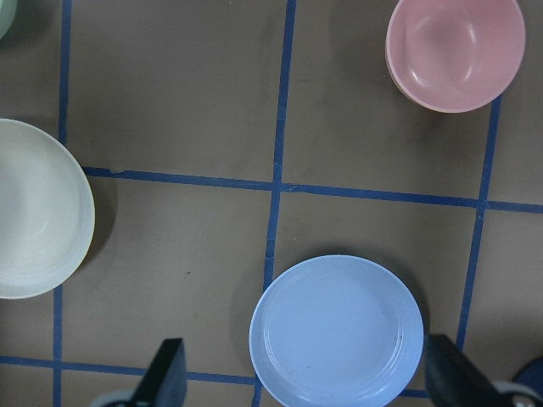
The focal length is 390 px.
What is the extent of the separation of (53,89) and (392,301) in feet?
1.499

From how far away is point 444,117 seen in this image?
1.459 feet

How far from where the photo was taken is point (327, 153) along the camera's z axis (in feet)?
1.478

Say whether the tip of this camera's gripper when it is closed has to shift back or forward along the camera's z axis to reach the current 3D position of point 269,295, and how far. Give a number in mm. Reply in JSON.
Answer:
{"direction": "forward", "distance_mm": 295}

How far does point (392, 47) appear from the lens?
0.397m

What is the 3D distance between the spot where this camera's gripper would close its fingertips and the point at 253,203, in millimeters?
305

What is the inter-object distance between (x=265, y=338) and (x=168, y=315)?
121mm

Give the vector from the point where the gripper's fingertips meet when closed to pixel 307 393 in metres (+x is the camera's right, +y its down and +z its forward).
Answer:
(0.030, 0.174, 0.319)

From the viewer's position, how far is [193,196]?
1.498ft

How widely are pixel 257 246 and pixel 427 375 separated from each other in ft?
1.075

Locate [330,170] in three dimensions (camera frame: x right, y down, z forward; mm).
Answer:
(66, -38, 453)

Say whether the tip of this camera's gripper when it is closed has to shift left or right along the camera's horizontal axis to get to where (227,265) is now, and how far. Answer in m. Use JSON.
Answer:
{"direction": "left", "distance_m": 0.066}

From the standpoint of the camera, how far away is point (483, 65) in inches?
16.45

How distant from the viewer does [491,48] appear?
16.17 inches

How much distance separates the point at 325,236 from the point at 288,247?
46mm

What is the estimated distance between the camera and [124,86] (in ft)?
1.448

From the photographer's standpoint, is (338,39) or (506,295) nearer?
(338,39)

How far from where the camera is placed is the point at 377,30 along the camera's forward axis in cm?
43.3

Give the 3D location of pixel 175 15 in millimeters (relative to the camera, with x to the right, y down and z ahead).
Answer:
(-107, -206, 432)

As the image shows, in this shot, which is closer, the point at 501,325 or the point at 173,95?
the point at 173,95

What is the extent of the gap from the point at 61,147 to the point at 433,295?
45.2 cm

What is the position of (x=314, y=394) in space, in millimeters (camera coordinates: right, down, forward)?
(50, 233, 480)

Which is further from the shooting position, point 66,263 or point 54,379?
point 54,379

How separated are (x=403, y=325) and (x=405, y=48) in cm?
31.3

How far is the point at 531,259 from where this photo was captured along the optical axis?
0.464 m
